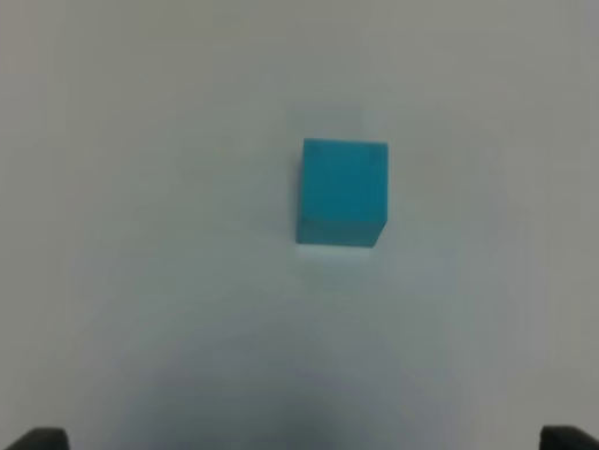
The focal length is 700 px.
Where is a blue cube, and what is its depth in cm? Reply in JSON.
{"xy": [344, 200], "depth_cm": 31.2}
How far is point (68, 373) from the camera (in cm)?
31.9
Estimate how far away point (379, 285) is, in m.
0.339
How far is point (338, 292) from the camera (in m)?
0.337
